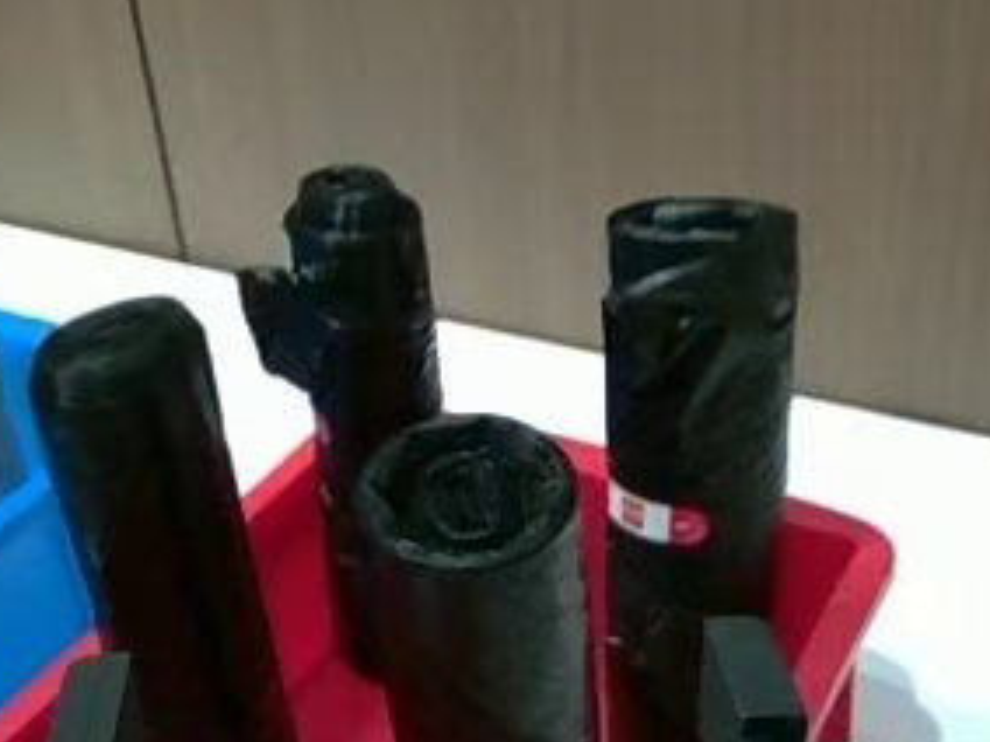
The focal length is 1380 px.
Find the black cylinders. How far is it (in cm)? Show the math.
Pixel: (488, 687)
Edges: (391, 704), (590, 685)
Span in the image = √((590 - 391)² + (704 - 685)²) = 200 px
Physical span ≈ 3.7 cm
Distance from the camera = focal length · physical span / span in the image = 1380 · 3.7 / 200 = 25.5 cm
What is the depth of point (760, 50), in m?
0.505
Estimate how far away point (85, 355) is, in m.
0.305
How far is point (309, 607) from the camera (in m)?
0.433
